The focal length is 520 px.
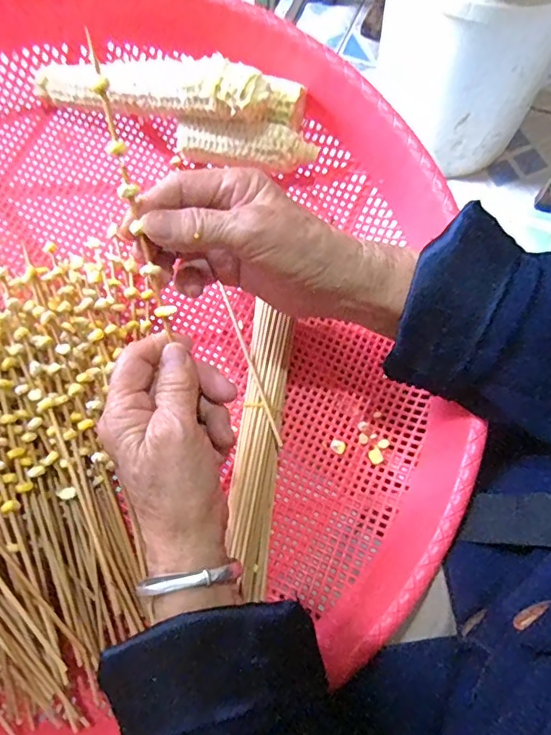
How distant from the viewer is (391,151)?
0.380 metres

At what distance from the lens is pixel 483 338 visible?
0.296 m

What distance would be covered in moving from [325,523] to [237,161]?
0.892ft

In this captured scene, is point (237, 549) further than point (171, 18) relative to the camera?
No

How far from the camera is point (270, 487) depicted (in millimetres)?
342

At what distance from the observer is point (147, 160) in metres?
0.410

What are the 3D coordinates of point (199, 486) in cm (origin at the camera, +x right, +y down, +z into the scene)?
(-3.7, 5.8, 25.2)

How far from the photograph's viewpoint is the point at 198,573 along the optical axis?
0.806 ft

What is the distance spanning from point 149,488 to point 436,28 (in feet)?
2.496

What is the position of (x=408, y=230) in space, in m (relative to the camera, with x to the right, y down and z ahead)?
(0.098, -0.100, 0.391)

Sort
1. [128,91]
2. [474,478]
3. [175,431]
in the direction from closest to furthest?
[175,431], [474,478], [128,91]

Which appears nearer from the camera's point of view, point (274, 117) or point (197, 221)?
point (197, 221)

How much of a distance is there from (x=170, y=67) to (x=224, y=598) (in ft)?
1.146

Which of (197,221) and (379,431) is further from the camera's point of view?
(379,431)

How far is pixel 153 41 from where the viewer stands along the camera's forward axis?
1.349ft

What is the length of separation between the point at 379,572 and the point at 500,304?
17.8 centimetres

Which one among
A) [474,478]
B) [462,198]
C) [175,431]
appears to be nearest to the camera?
[175,431]

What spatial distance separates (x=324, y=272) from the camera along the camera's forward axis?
0.914 feet

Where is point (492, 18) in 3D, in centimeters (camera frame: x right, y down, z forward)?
(26.7, -42.9, 67.0)

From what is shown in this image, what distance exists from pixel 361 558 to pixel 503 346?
0.165 meters

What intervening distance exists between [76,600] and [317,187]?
13.56 inches

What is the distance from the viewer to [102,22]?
0.401m

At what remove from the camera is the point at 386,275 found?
29.1 cm
